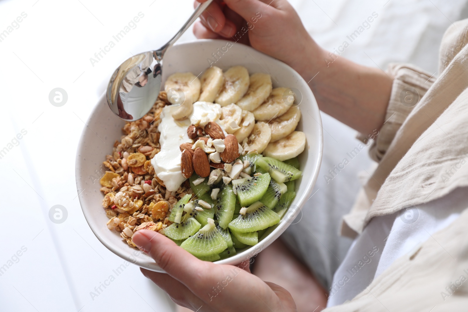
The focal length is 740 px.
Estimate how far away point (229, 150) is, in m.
0.558
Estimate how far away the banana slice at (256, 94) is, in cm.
59.2
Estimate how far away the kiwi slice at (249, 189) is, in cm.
54.8
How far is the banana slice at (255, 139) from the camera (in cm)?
57.6
